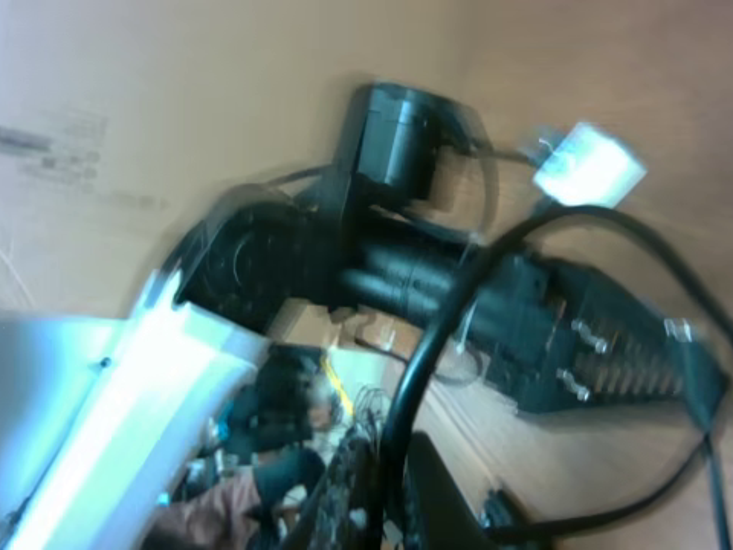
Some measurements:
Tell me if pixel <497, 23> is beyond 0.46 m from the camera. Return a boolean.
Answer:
true
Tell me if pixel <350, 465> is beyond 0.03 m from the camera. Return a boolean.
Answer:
true
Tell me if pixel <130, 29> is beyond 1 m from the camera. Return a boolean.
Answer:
false
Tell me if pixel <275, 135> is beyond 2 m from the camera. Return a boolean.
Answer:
false
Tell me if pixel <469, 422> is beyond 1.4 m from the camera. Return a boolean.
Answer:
false
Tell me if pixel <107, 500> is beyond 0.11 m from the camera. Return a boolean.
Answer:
true
